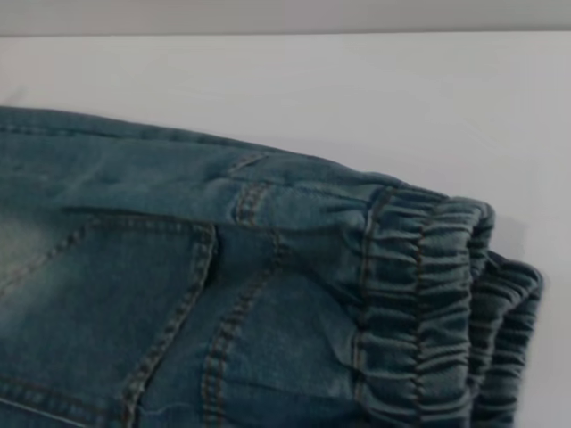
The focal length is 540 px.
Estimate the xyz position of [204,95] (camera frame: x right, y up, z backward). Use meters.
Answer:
(-0.062, 0.085, -0.386)

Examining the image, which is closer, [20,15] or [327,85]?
[327,85]

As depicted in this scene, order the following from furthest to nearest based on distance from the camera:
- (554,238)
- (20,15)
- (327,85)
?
(20,15)
(327,85)
(554,238)

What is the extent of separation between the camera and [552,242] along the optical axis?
0.252 meters

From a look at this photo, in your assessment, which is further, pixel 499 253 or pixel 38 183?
pixel 38 183

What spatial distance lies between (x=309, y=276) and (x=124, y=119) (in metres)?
0.224

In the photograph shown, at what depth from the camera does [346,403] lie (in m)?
0.213

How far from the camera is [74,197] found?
0.340 m

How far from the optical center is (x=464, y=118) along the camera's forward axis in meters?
0.305

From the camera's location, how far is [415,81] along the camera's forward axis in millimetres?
331

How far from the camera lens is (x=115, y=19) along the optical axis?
444 millimetres

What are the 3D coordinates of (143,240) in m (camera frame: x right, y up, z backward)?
(-0.084, -0.014, -0.307)

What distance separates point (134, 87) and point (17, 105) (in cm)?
11.4

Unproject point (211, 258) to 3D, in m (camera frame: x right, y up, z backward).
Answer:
(-0.042, -0.022, -0.282)

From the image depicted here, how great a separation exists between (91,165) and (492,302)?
26.5cm

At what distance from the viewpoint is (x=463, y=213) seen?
8.52 inches

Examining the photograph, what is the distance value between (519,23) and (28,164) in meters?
0.337

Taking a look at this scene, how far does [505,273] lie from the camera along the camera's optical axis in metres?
0.236

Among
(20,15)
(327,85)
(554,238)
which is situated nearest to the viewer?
(554,238)

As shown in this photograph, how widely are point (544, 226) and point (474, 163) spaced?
0.050 metres

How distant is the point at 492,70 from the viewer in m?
0.316

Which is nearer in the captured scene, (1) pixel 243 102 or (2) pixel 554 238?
(2) pixel 554 238
